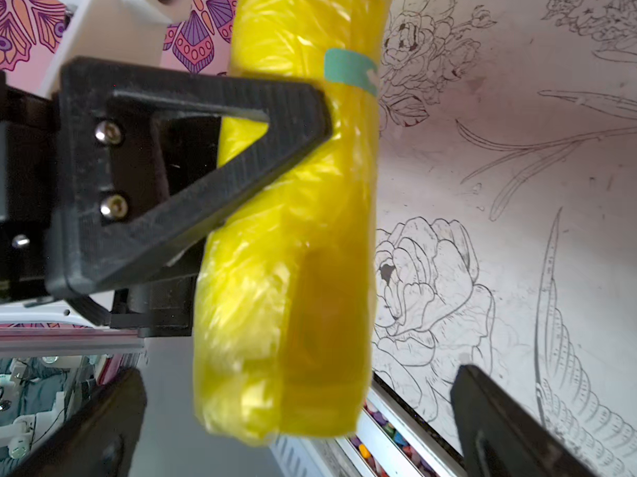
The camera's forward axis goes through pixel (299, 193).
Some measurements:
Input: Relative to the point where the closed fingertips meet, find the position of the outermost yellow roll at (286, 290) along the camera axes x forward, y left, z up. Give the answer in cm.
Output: -0.5, 0.3, 2.6
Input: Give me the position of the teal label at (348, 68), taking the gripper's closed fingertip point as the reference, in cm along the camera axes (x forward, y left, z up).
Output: 0.5, -1.4, 8.2
